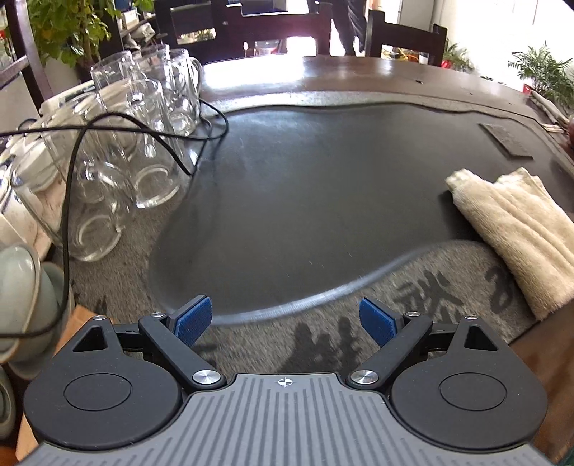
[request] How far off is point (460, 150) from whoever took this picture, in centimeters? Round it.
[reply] Approx. 30cm
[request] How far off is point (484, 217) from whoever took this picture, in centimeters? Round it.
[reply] Approx. 20cm
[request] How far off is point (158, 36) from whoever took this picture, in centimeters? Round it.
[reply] Approx. 120cm
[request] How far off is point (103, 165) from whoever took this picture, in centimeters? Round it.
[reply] Approx. 14cm
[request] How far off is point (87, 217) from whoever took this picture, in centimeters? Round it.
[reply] Approx. 20cm
